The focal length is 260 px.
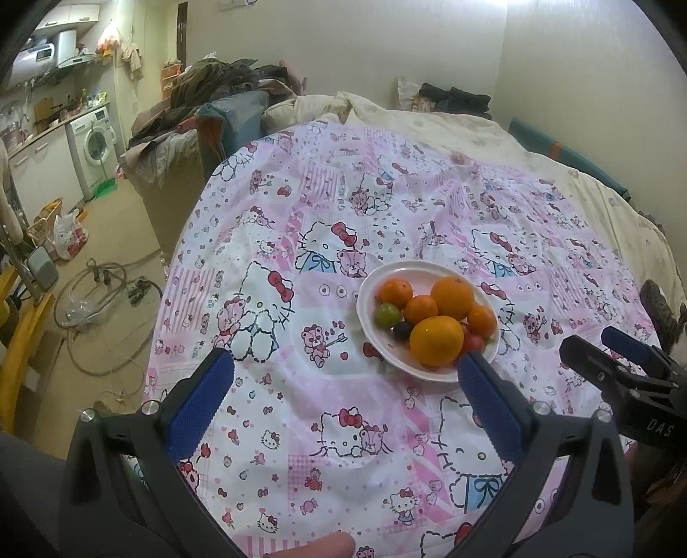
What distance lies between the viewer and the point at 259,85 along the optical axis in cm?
71.2

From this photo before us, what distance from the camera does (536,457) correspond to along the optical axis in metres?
0.041

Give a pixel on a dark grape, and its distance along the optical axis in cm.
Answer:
(402,329), 30.8 cm

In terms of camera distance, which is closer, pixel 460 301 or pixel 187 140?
pixel 460 301

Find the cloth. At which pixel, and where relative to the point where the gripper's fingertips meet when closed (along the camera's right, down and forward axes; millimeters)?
[301, 241], offset (-68, -89, 278)

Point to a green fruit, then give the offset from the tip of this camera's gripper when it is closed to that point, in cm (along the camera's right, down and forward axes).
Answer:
(387,314), offset (5.2, 1.3, 18.4)

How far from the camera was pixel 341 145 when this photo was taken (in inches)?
26.27

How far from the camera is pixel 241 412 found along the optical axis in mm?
211

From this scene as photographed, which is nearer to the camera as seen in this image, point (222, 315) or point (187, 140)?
point (222, 315)

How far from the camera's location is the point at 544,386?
0.806ft

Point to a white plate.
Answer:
(368, 286)

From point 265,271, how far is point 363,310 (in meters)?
0.133

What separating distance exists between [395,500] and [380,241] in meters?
0.365

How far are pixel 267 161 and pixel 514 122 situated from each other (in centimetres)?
154.7

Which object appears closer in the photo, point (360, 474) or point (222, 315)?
point (360, 474)

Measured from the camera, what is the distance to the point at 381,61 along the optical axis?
1.199m

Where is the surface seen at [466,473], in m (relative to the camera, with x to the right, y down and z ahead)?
(0.119, 0.195, 0.186)

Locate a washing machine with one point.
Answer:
(97, 142)

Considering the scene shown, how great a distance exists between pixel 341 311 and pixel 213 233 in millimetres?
254

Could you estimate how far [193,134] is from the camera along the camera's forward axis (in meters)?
0.569

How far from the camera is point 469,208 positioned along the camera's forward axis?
1.804ft

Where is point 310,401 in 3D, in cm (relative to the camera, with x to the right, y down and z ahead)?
(-3.3, 12.2, 23.5)
